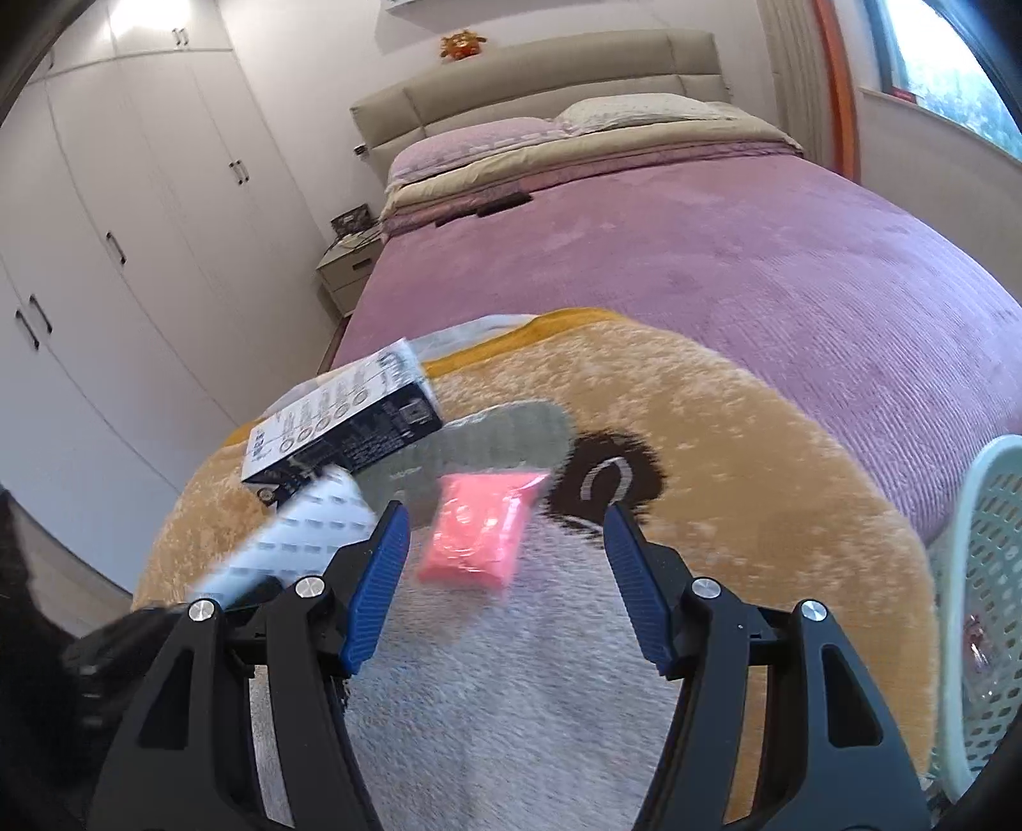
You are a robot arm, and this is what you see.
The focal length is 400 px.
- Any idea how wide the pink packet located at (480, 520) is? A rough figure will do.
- 4 cm
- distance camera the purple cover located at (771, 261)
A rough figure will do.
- 58 cm
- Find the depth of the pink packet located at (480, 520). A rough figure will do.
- 17 cm
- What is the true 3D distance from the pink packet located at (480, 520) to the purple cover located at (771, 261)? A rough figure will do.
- 73 cm
